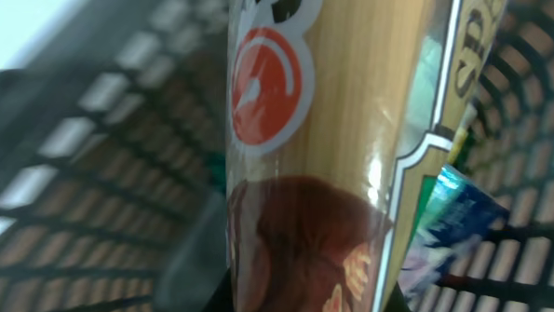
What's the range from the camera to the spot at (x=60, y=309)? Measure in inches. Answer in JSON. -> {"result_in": 8.4}
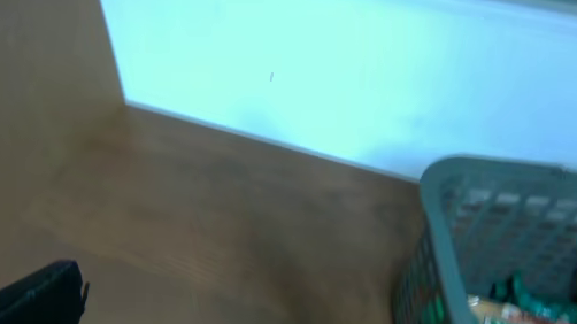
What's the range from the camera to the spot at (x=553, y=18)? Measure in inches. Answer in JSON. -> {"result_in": 20.7}
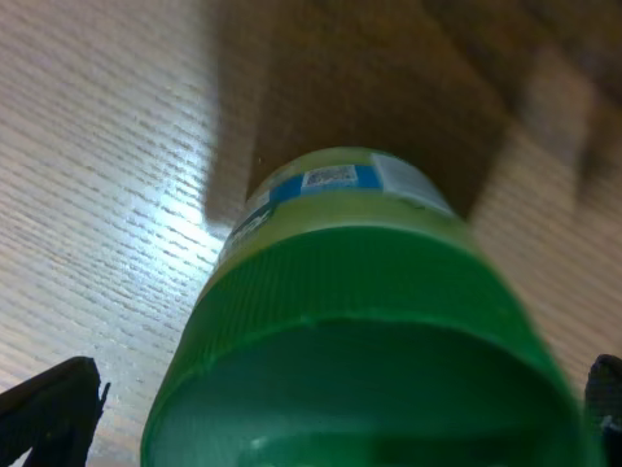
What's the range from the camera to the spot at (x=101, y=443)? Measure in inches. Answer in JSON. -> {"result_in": 7.1}
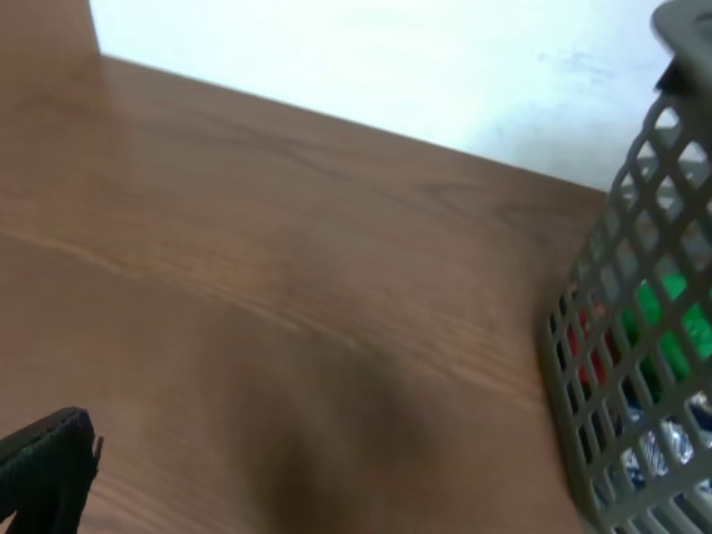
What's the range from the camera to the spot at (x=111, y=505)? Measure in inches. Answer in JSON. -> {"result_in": 12.3}
